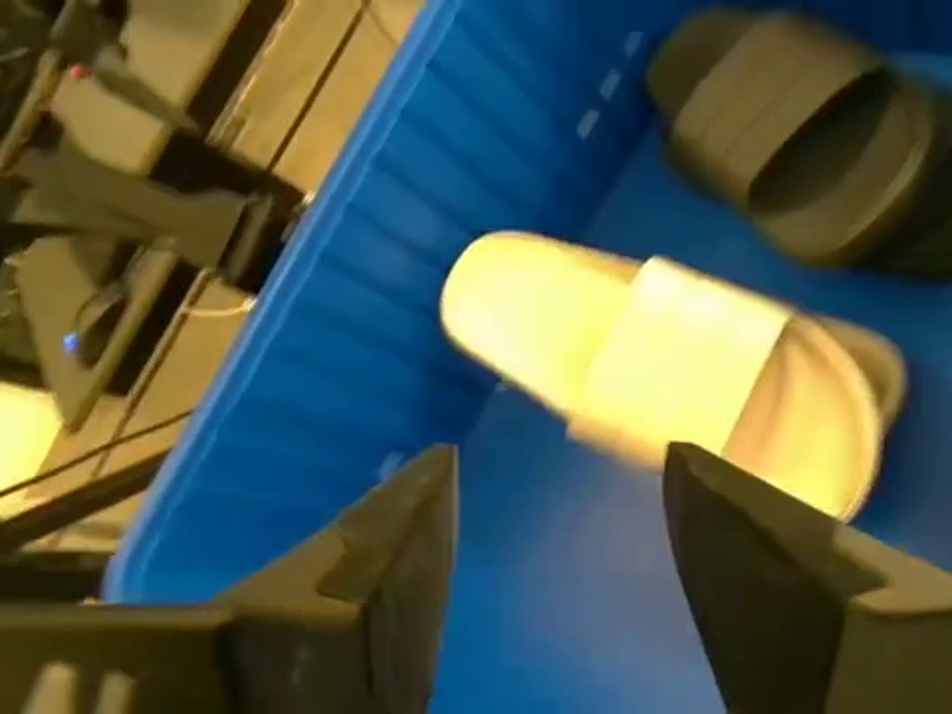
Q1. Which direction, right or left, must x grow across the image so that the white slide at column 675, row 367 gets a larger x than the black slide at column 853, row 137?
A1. left

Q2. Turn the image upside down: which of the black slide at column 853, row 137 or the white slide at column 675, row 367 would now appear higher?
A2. the white slide

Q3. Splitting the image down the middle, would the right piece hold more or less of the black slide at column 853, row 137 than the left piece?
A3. more

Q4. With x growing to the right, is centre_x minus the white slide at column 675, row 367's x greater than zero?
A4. no

